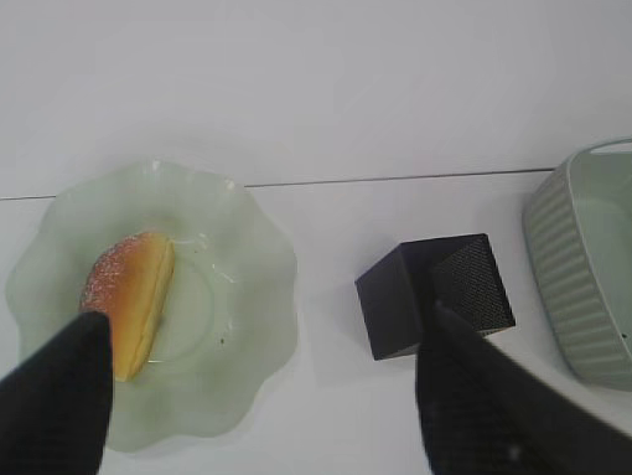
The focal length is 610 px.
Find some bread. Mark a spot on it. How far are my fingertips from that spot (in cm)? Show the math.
Where the fingertips would meet: at (265, 353), depth: about 12.0 cm
Bread: at (128, 280), depth: about 45.7 cm
Ahead = object depth - fingertip depth = 45.7 - 12.0 = 33.7 cm
Right of the fingertips: about -9.7 cm
Down from the fingertips: about 3.4 cm
Total distance = sqrt(ahead^2 + right^2 + down^2) = sqrt(33.7^2 + (-9.7)^2 + 3.4^2) = 35.2 cm
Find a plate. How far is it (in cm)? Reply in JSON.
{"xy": [227, 331], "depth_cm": 51.3}
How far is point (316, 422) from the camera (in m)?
0.50
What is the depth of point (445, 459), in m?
0.11
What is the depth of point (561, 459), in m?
0.07
